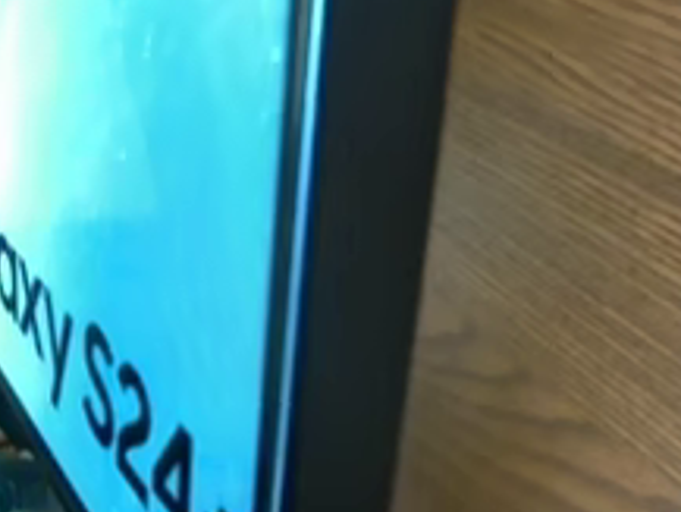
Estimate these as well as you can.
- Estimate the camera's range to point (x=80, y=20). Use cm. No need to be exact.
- 7 cm
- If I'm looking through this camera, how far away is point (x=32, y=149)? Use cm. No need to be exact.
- 8 cm
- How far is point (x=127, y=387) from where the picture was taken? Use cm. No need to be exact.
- 7 cm
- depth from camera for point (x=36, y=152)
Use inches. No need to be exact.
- 3 in
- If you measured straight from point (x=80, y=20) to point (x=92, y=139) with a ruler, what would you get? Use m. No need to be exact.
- 0.01 m
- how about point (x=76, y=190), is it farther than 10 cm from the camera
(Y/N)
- N
